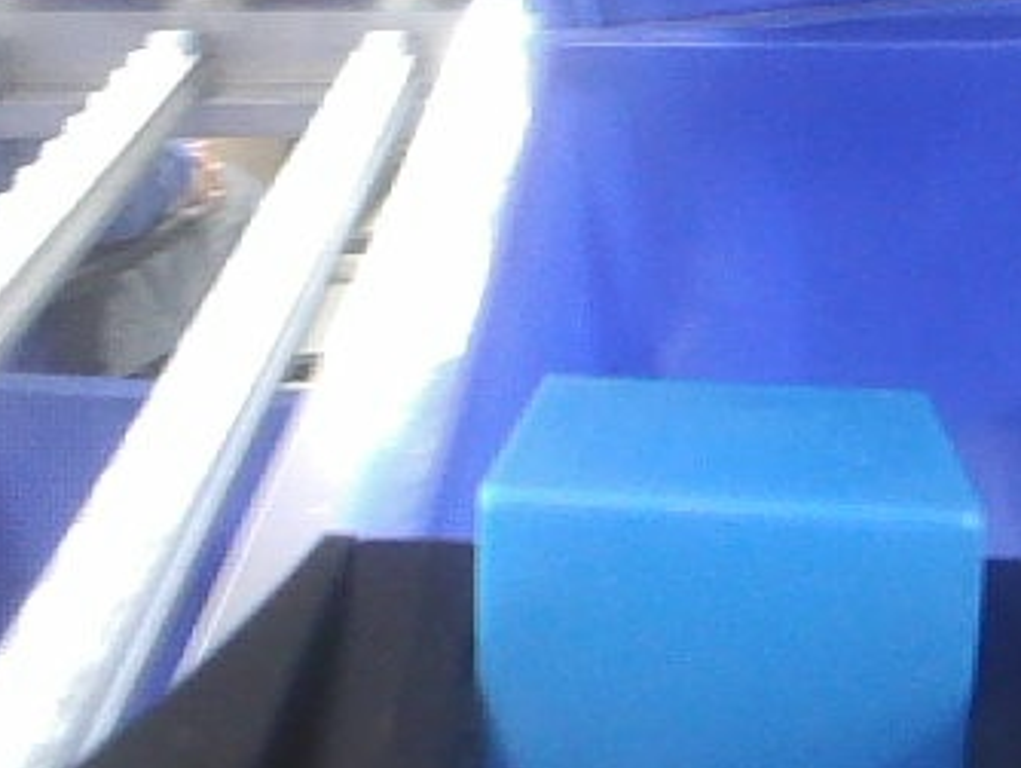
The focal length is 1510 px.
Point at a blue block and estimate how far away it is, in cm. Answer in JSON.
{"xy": [732, 570], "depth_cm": 10.3}
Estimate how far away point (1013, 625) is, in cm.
10.5
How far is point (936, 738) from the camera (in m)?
0.105
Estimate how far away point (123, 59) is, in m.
1.043
